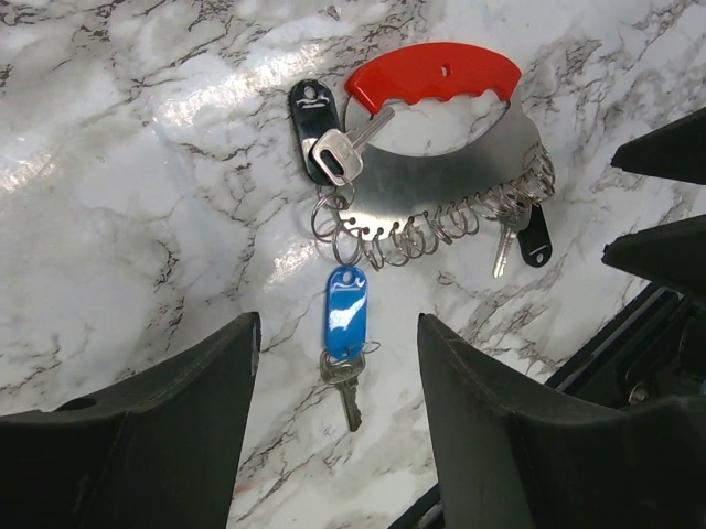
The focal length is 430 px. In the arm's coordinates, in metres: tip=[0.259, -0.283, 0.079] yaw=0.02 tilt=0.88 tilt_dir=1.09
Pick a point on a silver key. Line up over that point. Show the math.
Silver key: at (344, 148)
Going straight down, the gripper lands at: (273, 294)
Gap right in the image ≈ 0.034 m
Gap up in the image ≈ 0.068 m
Image right, in the arm's axes = (cos(yaw), sin(yaw)) = (cos(0.02), sin(0.02)) = (1.000, 0.020)
Image up, in the arm's axes = (-sin(yaw), cos(yaw)) = (-0.020, 1.000)
Move = gap right × image right + gap up × image up = 0.034 × (1.000, 0.020) + 0.068 × (-0.020, 1.000) = (0.033, 0.069) m
New position = tip + move = (0.259, -0.283) + (0.033, 0.069) = (0.292, -0.214) m
Distance to move = √(0.033² + 0.069²) = 0.076 m
Lined up already (within 0.02 m)? 0.076 ≥ 0.02, so no
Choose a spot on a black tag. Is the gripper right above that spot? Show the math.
Black tag: at (312, 105)
Going straight down, the gripper lands at: (273, 294)
Gap right in the image ≈ 0.019 m
Gap up in the image ≈ 0.087 m
Image right, in the arm's axes = (cos(yaw), sin(yaw)) = (cos(0.02), sin(0.02)) = (1.000, 0.020)
Image up, in the arm's axes = (-sin(yaw), cos(yaw)) = (-0.020, 1.000)
Move = gap right × image right + gap up × image up = 0.019 × (1.000, 0.020) + 0.087 × (-0.020, 1.000) = (0.017, 0.087) m
New position = tip + move = (0.259, -0.283) + (0.017, 0.087) = (0.276, -0.196) m
Distance to move = √(0.017² + 0.087²) = 0.089 m
Lined up (within 0.02 m)? 0.089 ≥ 0.02, so no
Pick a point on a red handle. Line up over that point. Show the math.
Red handle: at (439, 71)
Going straight down, the gripper lands at: (273, 294)
Gap right in the image ≈ 0.089 m
Gap up in the image ≈ 0.111 m
Image right, in the arm's axes = (cos(yaw), sin(yaw)) = (cos(0.02), sin(0.02)) = (1.000, 0.020)
Image up, in the arm's axes = (-sin(yaw), cos(yaw)) = (-0.020, 1.000)
Move = gap right × image right + gap up × image up = 0.089 × (1.000, 0.020) + 0.111 × (-0.020, 1.000) = (0.087, 0.113) m
New position = tip + move = (0.259, -0.283) + (0.087, 0.113) = (0.346, -0.170) m
Distance to move = √(0.087² + 0.113²) = 0.143 m
Lined up already (within 0.02 m)? 0.143 ≥ 0.02, so no
